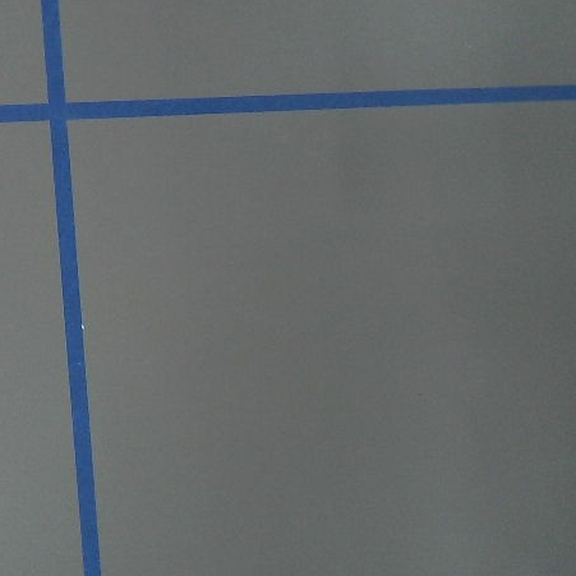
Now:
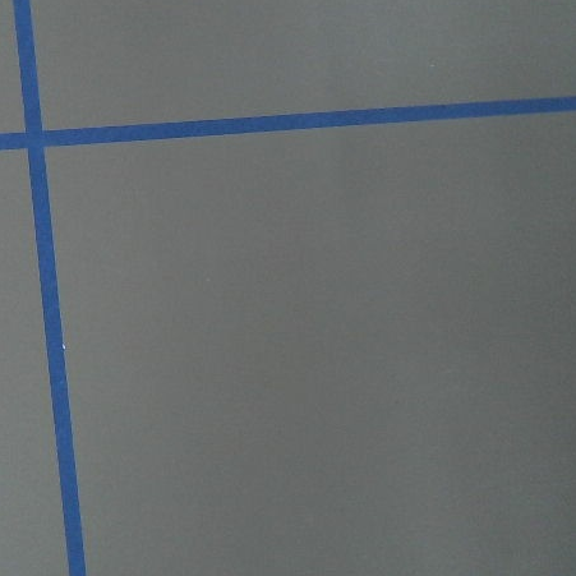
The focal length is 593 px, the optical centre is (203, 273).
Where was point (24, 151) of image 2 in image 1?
[46, 123]
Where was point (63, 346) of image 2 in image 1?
[81, 327]
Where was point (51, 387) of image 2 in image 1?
[69, 368]
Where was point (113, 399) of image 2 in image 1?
[131, 382]
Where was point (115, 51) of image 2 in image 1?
[143, 21]
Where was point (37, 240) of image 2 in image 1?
[58, 217]
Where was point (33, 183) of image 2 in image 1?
[55, 157]
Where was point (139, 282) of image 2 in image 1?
[162, 263]
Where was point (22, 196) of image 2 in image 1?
[43, 170]
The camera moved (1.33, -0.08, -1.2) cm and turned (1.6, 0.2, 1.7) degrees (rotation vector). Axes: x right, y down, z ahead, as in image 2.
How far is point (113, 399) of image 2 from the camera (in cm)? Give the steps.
Same point in image 1: (131, 382)
Lens distortion: small
Without the rotation = (131, 382) rotated by (-1.6, -0.2, -1.7) degrees = (132, 401)
Disparity in x = 132 − 113 = 19 px
Pixels from centre = 132 − 203 = -71 px
Depth = (focal length × move right − pixels from centre × move ahead) / disparity = (593 × 1.33 − (-71) × (-1.2)) / 19 = (788.69 − 85.2) / 19 = 703.49 / 19 = 37.0 cm
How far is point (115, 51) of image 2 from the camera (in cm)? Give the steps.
Same point in image 1: (143, 21)
Lens distortion: small
Without the rotation = (143, 21) rotated by (-1.6, -0.2, -1.7) degrees = (134, 42)
Disparity in x = 134 − 115 = 19 px
Pixels from centre = 134 − 203 = -69 px
Depth = (focal length × move right − pixels from centre × move ahead) / disparity = (593 × 1.33 − (-69) × (-1.2)) / 19 = (788.69 − 82.8) / 19 = 705.89 / 19 = 37.2 cm
